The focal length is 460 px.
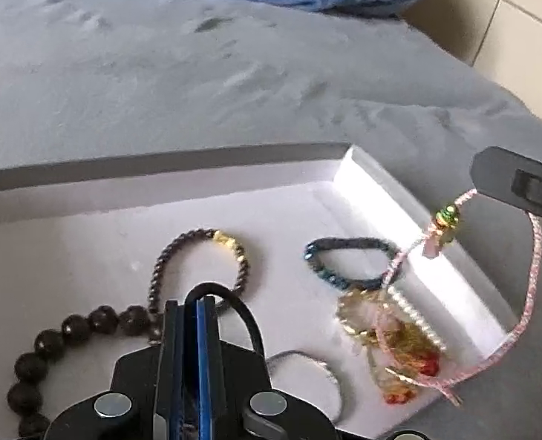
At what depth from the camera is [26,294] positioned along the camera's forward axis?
7.77 inches

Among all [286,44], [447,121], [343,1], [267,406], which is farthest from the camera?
[343,1]

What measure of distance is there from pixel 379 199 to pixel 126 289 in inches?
7.63

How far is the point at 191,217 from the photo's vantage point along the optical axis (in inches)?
10.93

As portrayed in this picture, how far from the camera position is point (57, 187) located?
0.231 metres

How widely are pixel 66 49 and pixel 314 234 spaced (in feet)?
1.091

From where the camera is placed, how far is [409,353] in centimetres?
24.2

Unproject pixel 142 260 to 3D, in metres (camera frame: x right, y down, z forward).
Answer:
(-0.069, 0.022, 0.240)

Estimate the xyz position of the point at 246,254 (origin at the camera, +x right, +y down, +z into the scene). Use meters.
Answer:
(-0.014, 0.020, 0.269)

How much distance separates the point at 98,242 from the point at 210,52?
1.161ft

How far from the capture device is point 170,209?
27.7cm

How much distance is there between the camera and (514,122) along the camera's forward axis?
70.6 cm

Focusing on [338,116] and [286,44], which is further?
[286,44]

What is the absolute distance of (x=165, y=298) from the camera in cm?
22.7

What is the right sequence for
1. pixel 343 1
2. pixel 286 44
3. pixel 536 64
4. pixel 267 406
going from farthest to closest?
pixel 536 64 > pixel 343 1 > pixel 286 44 > pixel 267 406

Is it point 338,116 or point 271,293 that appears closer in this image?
point 271,293

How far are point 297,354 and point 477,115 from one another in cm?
58.8

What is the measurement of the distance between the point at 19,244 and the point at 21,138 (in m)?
0.117

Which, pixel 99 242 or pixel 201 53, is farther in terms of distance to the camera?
pixel 201 53

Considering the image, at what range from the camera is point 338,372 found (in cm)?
22.4

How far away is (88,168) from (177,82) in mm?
226

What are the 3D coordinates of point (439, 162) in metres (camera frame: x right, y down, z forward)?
(0.185, -0.060, 0.472)

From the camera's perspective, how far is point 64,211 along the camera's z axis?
24.2cm
